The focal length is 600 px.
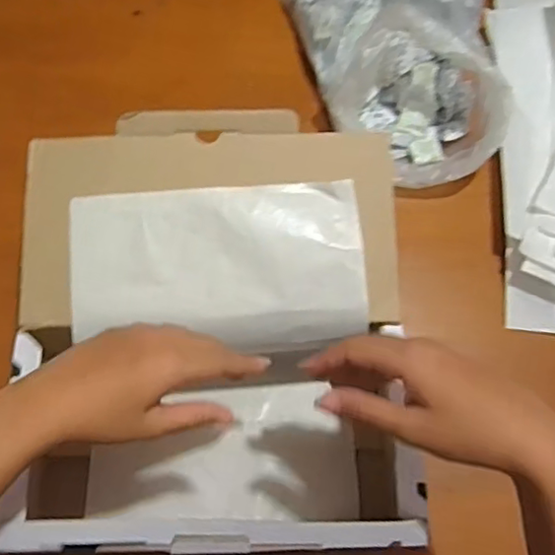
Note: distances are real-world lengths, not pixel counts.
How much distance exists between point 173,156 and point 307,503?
0.944 ft

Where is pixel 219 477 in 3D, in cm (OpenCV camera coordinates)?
(-4.7, 15.9, 48.8)

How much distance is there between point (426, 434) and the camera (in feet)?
1.066

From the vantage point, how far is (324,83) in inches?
24.04

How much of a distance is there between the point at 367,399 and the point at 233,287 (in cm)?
13.9

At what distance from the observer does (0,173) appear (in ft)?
1.910

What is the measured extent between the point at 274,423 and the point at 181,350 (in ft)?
0.609

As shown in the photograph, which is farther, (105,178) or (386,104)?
(386,104)

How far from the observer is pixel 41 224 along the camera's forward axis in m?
0.433

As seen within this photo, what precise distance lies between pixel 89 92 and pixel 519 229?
45.3cm

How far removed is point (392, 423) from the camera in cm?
33.3

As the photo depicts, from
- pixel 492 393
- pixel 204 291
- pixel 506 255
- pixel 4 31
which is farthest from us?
pixel 4 31

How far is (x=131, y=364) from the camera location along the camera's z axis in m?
0.330

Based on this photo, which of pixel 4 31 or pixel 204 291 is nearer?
pixel 204 291

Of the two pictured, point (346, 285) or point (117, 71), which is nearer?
point (346, 285)

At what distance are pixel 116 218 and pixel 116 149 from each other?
0.176 feet

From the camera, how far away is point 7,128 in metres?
0.597

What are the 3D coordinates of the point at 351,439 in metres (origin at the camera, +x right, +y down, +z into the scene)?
(0.059, 0.131, 0.505)

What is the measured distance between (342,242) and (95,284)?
18.3 centimetres

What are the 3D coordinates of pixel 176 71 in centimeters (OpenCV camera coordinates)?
(-11.3, -23.2, 65.8)

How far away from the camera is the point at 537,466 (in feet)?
1.004

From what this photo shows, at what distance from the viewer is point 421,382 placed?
1.082ft

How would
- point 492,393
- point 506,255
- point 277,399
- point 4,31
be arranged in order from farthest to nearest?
point 4,31, point 506,255, point 277,399, point 492,393
